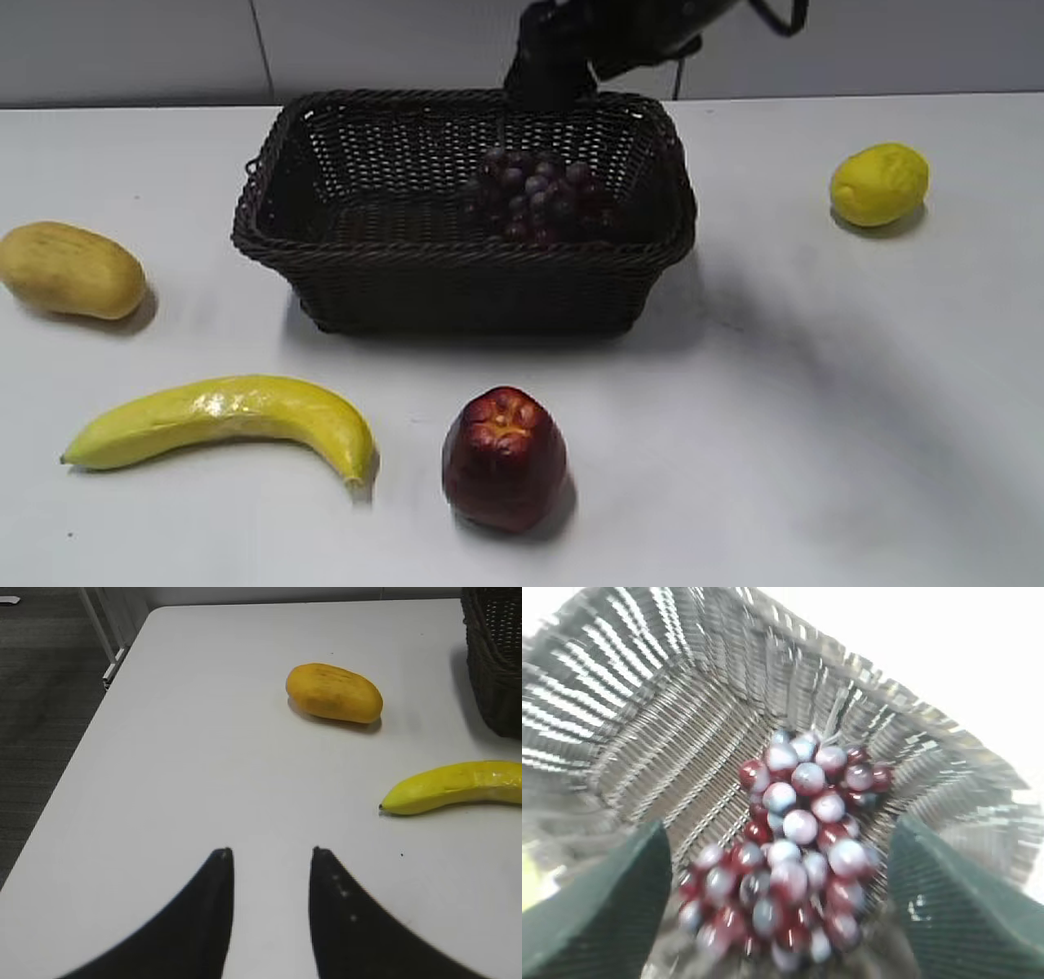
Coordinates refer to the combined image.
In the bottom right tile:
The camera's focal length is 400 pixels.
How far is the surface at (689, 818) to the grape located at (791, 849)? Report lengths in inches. 4.0 in.
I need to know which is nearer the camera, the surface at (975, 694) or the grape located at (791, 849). The grape located at (791, 849).
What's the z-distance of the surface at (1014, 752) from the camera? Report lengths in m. 0.265 m.
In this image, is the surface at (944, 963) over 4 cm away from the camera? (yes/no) Yes.
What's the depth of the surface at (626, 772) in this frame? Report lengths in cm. 31.0 cm.
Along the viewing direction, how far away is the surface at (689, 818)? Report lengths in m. 0.292 m.
